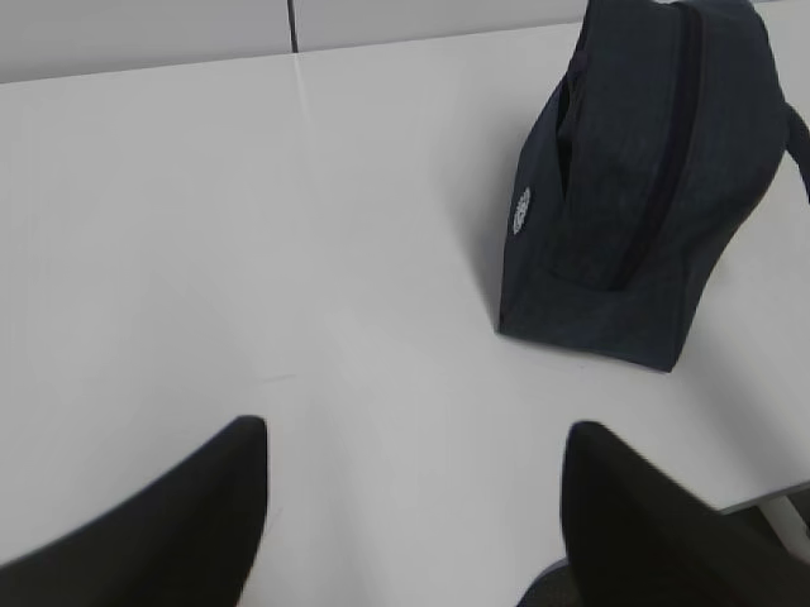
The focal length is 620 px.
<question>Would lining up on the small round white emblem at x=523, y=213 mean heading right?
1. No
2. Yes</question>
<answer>2</answer>
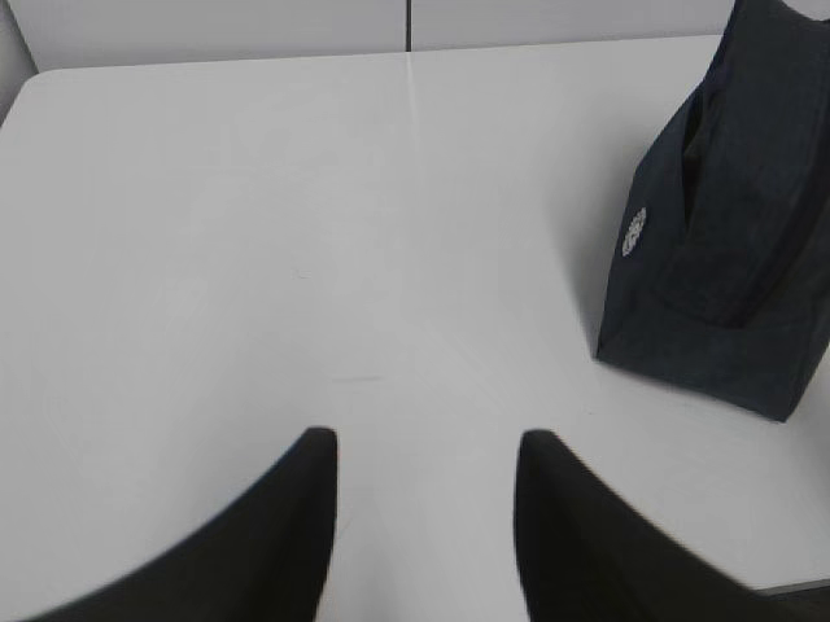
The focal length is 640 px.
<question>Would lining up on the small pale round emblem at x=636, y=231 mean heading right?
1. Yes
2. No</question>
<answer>1</answer>
